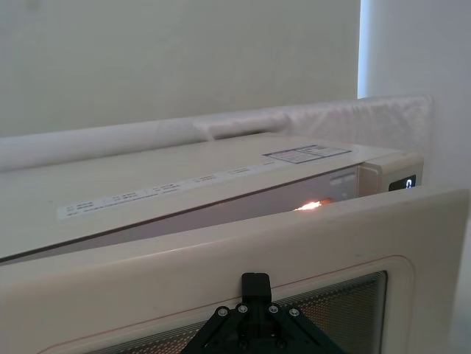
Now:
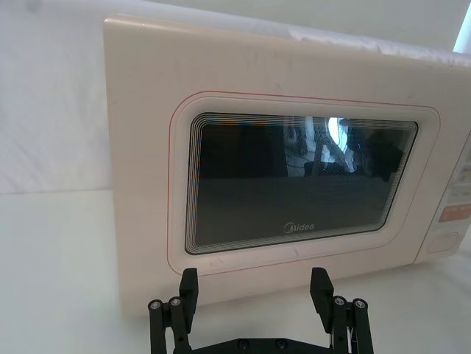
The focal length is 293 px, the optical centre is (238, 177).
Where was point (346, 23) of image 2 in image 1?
[253, 92]
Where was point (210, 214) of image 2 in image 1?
out of view
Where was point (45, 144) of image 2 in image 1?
out of view
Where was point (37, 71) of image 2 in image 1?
out of view
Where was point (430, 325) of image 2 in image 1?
out of view
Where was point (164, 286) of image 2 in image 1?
out of view
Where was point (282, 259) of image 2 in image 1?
out of view
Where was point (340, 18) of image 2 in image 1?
[246, 89]
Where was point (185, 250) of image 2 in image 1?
out of view
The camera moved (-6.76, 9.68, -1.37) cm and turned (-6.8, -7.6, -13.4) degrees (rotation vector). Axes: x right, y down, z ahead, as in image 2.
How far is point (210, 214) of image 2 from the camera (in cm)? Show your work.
Same point in image 1: out of view, so can't triangulate
Estimated depth: about 24.3 cm
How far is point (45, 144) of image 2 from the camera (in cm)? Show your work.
Same point in image 1: out of view, so can't triangulate
Estimated depth: about 45.2 cm
